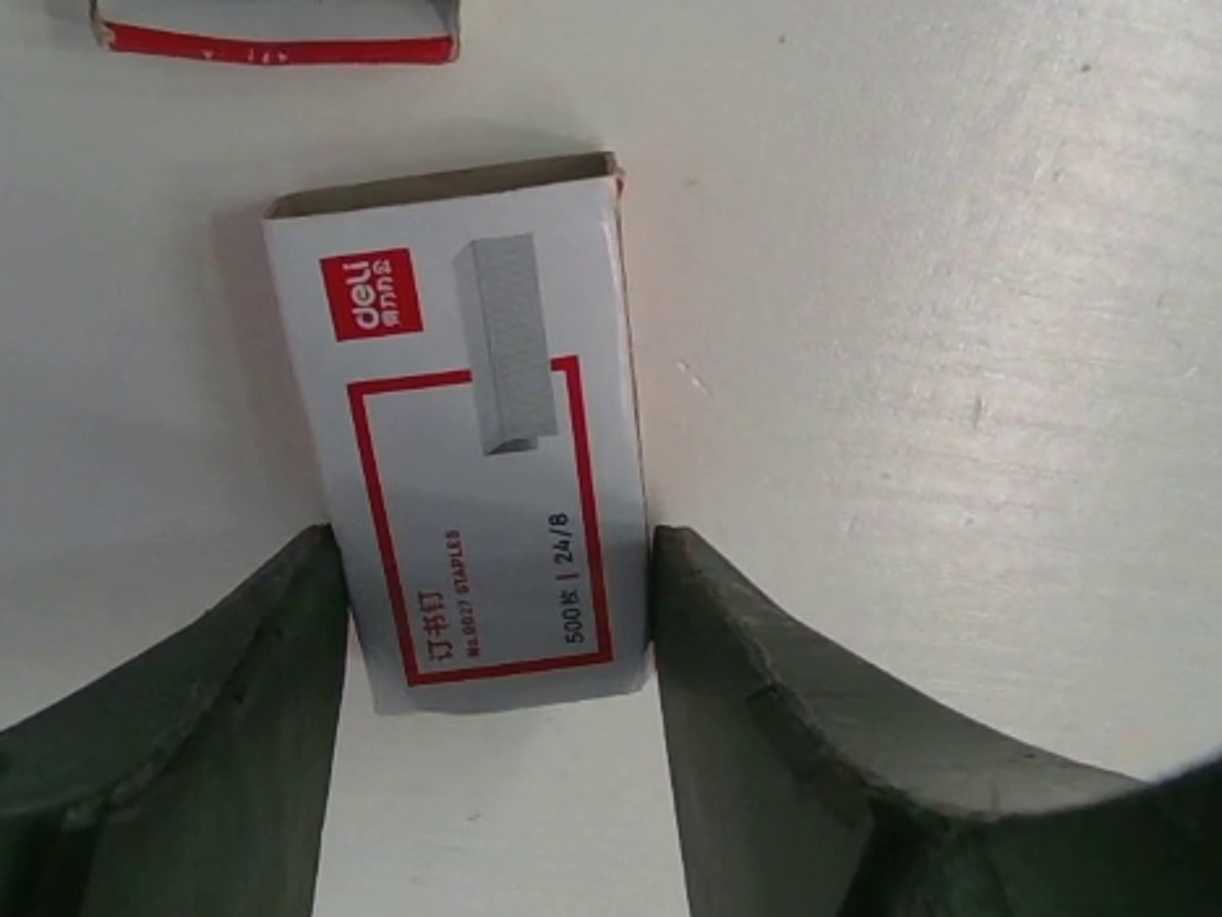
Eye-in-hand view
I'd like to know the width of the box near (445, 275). 3.8 centimetres
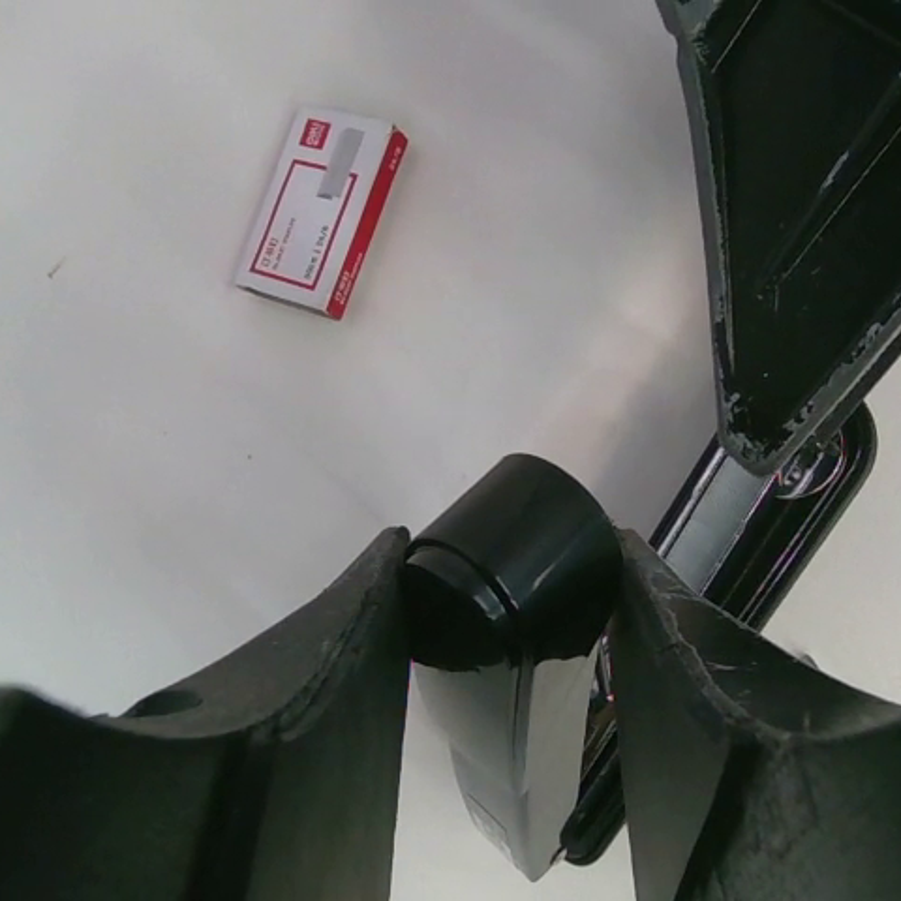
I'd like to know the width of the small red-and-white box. 4.1 centimetres
